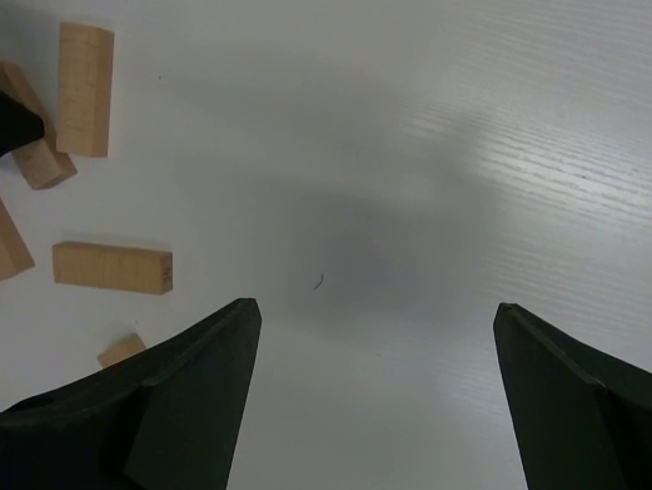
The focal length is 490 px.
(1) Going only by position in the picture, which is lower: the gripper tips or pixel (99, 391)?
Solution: pixel (99, 391)
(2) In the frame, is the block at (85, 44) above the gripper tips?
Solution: yes
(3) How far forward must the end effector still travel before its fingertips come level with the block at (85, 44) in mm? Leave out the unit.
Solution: 190
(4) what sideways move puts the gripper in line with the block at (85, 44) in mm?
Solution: left: 166
